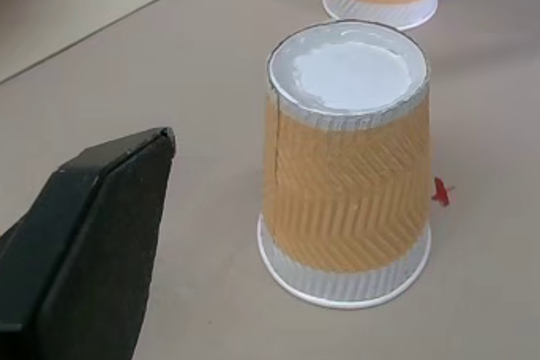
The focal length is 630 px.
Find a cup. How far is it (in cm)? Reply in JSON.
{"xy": [341, 231], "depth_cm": 20.3}
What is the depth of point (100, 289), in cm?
7.1
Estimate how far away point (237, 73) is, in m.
0.330
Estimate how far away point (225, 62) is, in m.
0.337
